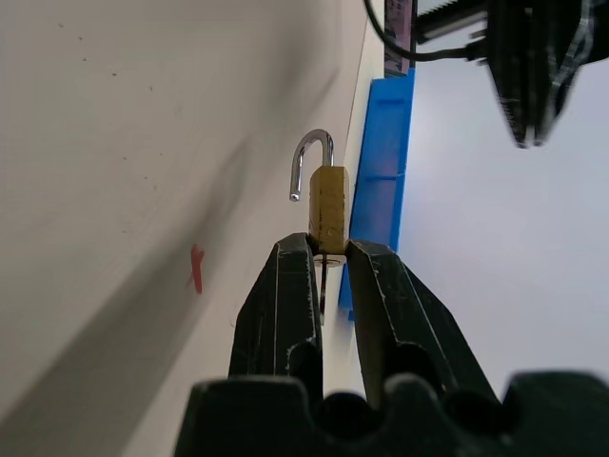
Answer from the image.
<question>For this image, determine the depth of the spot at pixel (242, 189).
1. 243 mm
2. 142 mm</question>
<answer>2.</answer>
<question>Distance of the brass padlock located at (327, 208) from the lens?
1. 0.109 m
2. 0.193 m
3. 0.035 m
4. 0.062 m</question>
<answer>1.</answer>
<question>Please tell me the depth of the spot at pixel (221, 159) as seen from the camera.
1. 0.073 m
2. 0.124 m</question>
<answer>2.</answer>
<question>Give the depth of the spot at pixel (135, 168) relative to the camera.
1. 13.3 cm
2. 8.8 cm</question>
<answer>2.</answer>
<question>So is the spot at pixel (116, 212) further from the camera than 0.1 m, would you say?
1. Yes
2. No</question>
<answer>2.</answer>
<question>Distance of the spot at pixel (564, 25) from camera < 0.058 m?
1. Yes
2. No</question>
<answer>2.</answer>
